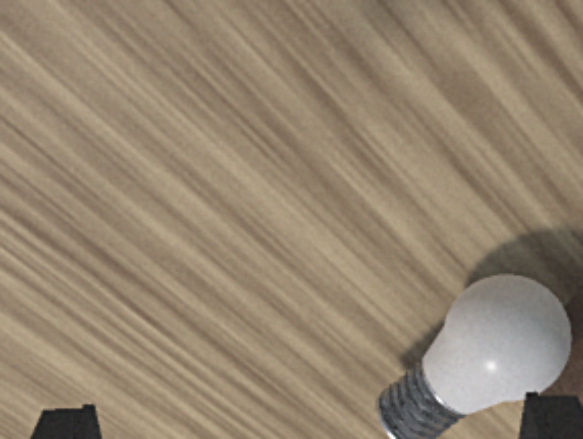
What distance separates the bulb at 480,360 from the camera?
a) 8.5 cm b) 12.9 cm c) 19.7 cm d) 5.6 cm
c) 19.7 cm
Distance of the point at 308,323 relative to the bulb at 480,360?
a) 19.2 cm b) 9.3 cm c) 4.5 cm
c) 4.5 cm
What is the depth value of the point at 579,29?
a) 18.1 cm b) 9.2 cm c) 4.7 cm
a) 18.1 cm
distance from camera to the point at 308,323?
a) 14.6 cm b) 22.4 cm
b) 22.4 cm
